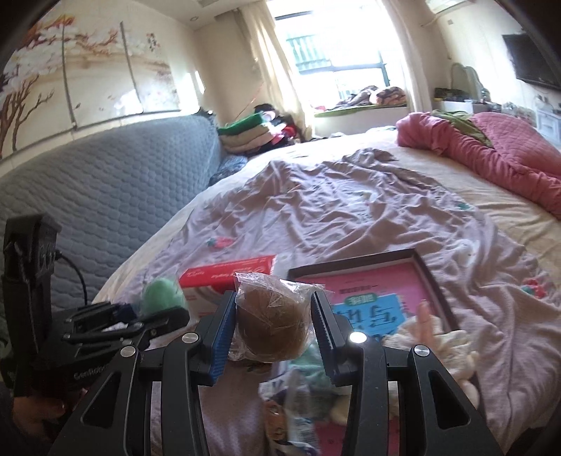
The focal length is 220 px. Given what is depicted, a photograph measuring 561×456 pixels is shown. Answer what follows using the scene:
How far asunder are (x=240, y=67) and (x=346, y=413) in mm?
3230

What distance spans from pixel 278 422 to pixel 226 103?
3129 millimetres

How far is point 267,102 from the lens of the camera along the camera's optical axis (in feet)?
7.816

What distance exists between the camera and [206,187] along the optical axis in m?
1.369

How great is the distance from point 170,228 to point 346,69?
3.557m

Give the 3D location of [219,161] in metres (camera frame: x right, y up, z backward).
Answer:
(-0.458, 0.627, -1.619)

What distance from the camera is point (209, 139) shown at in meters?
1.566

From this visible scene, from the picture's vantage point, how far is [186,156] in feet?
4.079

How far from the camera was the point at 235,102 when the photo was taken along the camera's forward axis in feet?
7.975

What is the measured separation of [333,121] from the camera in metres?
2.544

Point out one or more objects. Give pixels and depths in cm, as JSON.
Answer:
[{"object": "tray", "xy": [374, 280], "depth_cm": 31.8}, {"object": "brown bagged ball", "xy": [272, 326], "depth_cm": 10.3}]

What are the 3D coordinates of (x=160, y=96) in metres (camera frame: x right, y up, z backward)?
(-0.942, 1.165, -1.292)

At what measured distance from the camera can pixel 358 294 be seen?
1.009 ft

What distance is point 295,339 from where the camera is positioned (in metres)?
0.106

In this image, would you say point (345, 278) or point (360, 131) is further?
point (360, 131)

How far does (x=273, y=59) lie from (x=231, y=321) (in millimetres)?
2902

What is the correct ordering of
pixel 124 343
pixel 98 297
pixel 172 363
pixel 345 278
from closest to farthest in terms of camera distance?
pixel 172 363, pixel 124 343, pixel 345 278, pixel 98 297

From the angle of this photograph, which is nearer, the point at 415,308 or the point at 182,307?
the point at 182,307
